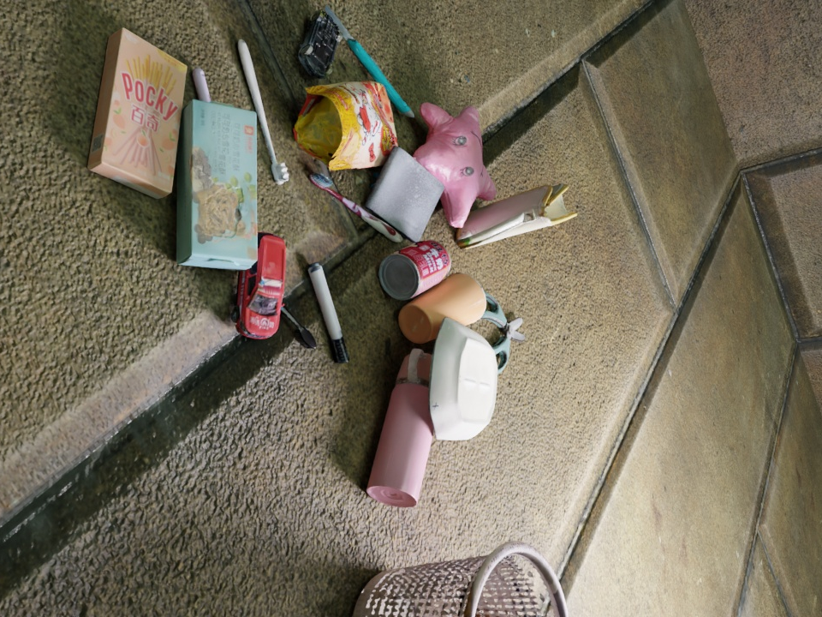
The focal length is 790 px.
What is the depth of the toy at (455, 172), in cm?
120.1
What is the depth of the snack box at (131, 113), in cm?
80.9
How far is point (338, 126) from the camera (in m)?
1.024
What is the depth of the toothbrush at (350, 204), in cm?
106.0
